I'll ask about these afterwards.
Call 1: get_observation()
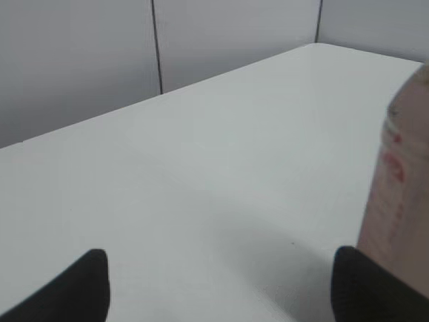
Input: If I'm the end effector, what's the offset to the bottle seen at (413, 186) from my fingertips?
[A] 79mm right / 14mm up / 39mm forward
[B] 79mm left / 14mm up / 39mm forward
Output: A
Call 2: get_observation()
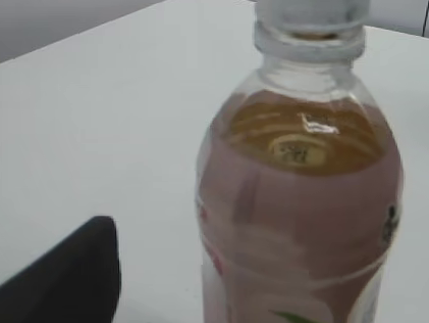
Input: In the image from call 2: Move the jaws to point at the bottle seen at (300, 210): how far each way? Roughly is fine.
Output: 4mm right / 5mm up
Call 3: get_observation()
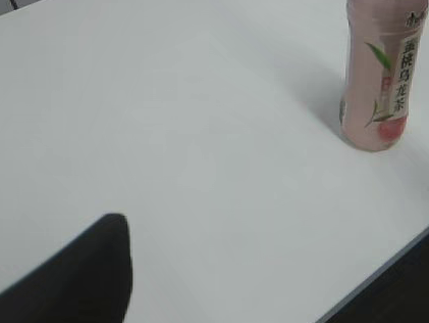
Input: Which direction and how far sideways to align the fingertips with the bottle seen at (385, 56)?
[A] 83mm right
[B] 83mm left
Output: A
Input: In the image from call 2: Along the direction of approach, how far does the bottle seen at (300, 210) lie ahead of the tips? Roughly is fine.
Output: 8mm
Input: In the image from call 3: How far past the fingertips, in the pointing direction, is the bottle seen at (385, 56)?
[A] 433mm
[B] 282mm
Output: B
